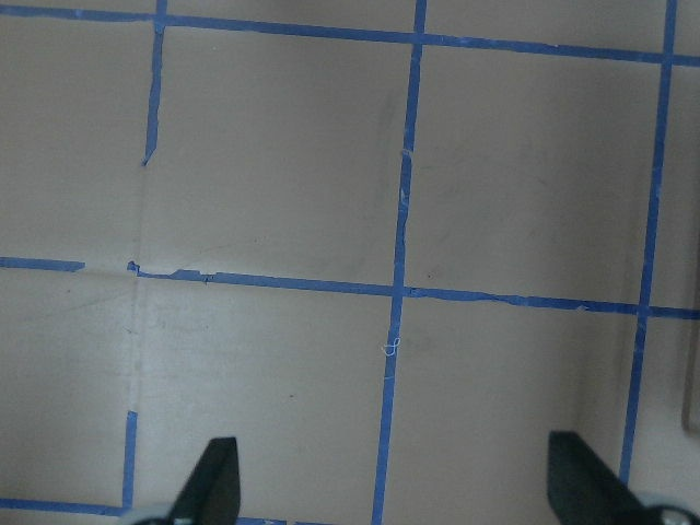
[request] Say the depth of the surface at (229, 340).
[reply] 0.490 m.
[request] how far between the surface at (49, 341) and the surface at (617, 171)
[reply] 0.568 m.
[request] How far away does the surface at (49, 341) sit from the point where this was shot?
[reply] 0.490 m.
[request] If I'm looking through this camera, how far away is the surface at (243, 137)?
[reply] 0.481 m.
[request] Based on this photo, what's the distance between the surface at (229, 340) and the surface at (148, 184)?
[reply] 0.168 m.
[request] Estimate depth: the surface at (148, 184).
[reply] 0.483 m.
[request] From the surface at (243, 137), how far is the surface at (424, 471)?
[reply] 0.367 m.
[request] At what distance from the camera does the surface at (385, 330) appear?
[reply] 0.490 m.
